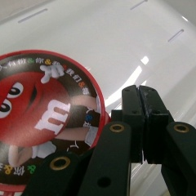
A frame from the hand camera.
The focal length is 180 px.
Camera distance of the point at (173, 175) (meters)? 0.069 m
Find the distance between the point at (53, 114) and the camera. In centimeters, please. 8.3 cm
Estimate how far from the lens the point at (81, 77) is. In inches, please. 3.6 in
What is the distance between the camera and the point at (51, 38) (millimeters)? 195 mm
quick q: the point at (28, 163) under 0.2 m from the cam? yes
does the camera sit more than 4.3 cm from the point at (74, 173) yes
